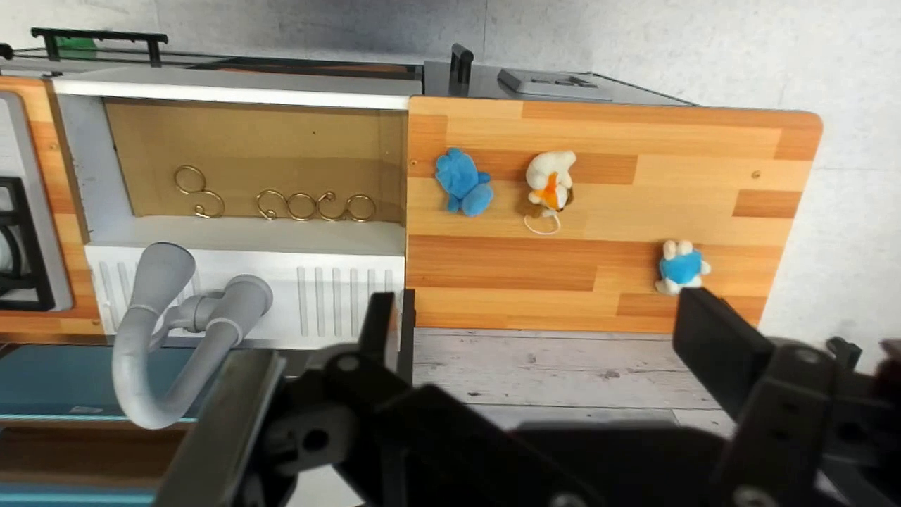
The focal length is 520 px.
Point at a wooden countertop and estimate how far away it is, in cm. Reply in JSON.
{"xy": [676, 162], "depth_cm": 52.3}
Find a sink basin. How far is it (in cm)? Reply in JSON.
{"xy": [239, 151], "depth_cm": 58.5}
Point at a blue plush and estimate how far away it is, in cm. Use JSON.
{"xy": [464, 182], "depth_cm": 49.4}
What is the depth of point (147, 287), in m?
0.369
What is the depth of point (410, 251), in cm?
54.5
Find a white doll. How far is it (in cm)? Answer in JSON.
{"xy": [551, 169], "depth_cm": 50.6}
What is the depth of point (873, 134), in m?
1.133
